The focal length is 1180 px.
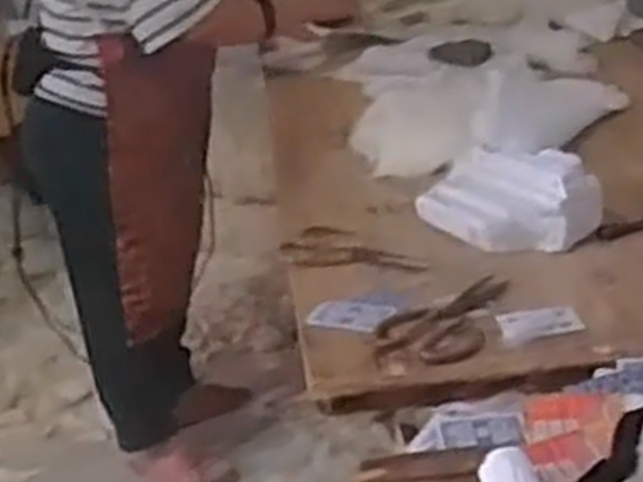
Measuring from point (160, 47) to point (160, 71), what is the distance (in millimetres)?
56

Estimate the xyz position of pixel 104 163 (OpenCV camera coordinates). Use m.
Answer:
(-0.449, -0.163, 2.517)

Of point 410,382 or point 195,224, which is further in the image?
point 195,224

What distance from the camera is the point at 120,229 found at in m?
2.52

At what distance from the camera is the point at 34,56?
2520 millimetres

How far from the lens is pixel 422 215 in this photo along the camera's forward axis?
1572 mm

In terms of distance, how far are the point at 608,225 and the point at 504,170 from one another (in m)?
0.15

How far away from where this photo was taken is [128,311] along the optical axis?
2.60 metres

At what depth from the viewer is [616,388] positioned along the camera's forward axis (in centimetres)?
116.7

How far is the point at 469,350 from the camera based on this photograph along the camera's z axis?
1.26 meters

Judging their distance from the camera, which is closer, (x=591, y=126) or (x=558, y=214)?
(x=558, y=214)

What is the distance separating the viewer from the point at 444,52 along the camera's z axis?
7.974 ft

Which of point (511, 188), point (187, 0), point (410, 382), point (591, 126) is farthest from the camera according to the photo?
point (187, 0)

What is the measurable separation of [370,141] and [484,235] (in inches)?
19.40

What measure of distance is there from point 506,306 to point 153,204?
1.32 m

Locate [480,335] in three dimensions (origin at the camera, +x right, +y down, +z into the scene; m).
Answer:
(0.173, 0.102, 1.287)

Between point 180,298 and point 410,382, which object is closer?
point 410,382

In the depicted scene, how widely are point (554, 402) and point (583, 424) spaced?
0.166 ft

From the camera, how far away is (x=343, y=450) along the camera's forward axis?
2.91m

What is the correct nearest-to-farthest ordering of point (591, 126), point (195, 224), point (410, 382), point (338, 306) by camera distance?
1. point (410, 382)
2. point (338, 306)
3. point (591, 126)
4. point (195, 224)

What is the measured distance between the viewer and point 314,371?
1295 mm

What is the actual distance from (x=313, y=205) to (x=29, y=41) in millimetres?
1002

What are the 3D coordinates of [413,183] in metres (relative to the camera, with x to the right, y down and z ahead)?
(0.133, -0.082, 1.699)
